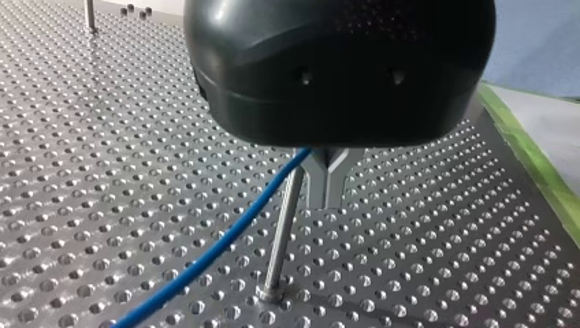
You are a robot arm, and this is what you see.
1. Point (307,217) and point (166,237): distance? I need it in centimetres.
About 10.3cm
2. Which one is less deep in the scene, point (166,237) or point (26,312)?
Point (26,312)
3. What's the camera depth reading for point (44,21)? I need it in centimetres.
About 56.2cm
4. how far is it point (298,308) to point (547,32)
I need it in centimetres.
About 76.7cm
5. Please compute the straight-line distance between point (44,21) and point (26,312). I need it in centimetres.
About 49.3cm
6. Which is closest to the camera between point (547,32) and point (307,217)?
Point (307,217)
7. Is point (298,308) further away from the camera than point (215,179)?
No
